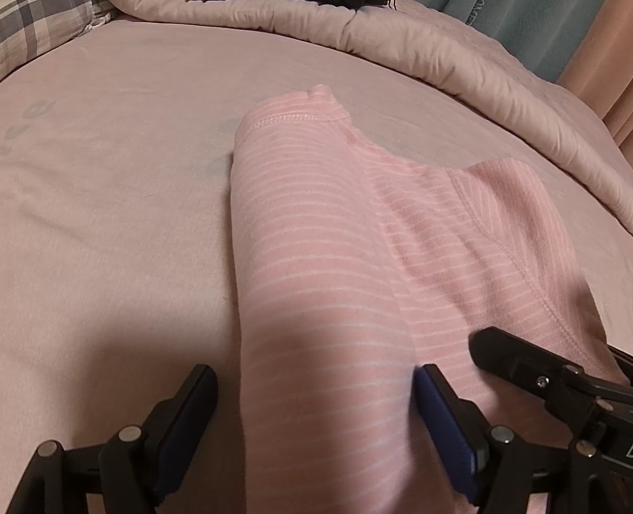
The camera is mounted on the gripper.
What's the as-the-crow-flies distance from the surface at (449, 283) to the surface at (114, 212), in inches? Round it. Around 6 inches, point to point.
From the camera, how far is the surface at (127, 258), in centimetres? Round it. That's 12 centimetres.
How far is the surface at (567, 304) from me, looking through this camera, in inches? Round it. Estimated at 5 inches.
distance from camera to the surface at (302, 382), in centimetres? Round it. It's roughly 7 centimetres from the lens.
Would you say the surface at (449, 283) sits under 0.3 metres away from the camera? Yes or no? yes
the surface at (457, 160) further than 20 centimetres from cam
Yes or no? yes
